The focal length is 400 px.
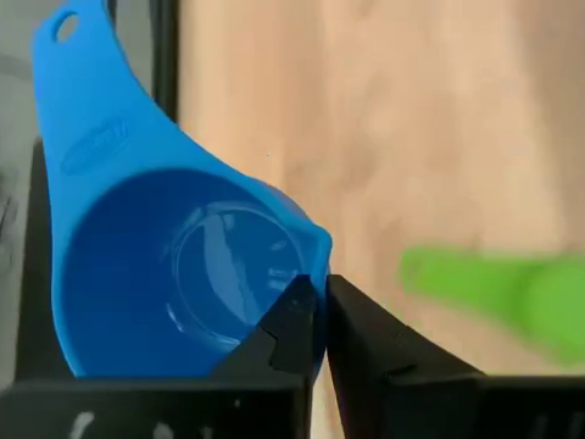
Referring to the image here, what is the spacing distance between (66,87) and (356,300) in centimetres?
11.3

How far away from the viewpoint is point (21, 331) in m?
1.673

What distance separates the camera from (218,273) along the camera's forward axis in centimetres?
13.9

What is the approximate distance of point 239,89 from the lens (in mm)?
367

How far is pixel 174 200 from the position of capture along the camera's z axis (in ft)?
0.420

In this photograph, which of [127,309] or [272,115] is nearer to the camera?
[127,309]

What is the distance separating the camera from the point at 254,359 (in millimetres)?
60

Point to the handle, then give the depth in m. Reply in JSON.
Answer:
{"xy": [81, 73], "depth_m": 0.125}

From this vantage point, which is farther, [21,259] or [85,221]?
[21,259]

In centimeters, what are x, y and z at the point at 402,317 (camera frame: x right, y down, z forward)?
(7.5, 6.7, 26.7)

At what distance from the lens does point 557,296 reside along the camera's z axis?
0.697 feet

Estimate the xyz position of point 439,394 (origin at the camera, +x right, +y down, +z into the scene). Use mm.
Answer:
(17, 20, 45)

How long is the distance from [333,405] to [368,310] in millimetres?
227

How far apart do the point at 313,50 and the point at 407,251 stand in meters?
0.189

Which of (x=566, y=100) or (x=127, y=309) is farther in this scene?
(x=566, y=100)

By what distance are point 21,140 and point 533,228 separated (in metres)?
2.395

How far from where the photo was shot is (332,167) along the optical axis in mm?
311

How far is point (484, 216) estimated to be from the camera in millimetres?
257
